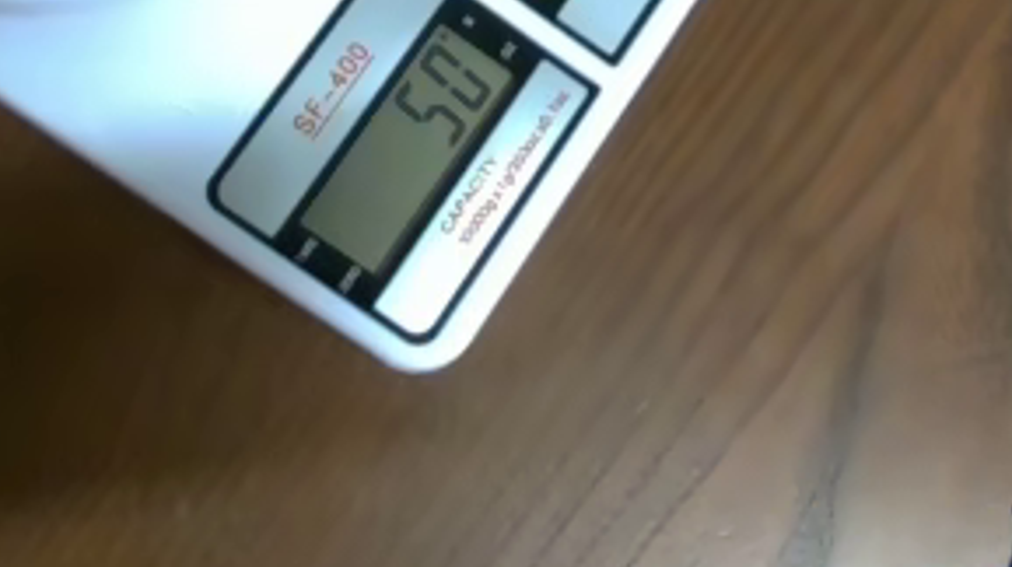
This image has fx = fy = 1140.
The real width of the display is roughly 1.9 cm.
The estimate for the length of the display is 5.1 cm.
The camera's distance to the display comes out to 23.7 cm.
